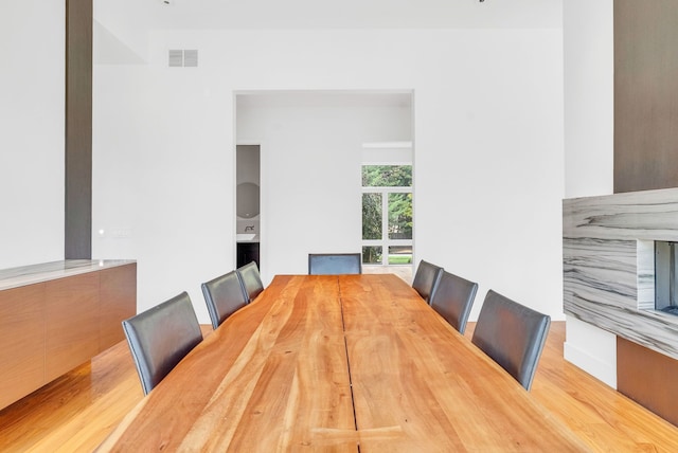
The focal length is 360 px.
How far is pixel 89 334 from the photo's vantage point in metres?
2.19

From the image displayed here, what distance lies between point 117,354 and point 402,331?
2.65 meters

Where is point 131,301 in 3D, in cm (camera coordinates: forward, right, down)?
(262, -149, 54)

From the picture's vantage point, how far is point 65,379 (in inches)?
97.3

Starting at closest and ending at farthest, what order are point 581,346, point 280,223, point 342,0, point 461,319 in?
1. point 461,319
2. point 581,346
3. point 342,0
4. point 280,223

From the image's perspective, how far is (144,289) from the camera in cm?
376

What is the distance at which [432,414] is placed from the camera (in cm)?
76

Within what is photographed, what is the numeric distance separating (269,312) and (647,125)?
7.81ft

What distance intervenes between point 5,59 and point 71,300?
59.9 inches

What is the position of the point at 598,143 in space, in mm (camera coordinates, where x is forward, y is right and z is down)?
(2561, 1817, -584)

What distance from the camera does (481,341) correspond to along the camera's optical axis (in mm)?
1342

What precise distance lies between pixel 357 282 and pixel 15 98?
243 cm

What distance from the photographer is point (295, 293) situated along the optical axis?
2.02 m

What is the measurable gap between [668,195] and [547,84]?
2.51m

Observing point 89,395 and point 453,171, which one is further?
point 453,171

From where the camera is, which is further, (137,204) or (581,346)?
(137,204)

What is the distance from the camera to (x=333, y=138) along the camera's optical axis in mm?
5293

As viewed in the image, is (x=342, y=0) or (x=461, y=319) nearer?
(x=461, y=319)

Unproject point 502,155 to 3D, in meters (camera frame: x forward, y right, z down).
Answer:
(3.81, 1.71, -0.75)

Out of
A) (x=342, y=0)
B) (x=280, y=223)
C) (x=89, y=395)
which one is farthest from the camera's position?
(x=280, y=223)

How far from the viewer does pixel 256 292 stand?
2355 millimetres

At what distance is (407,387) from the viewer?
34.6 inches

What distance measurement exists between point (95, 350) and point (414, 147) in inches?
124
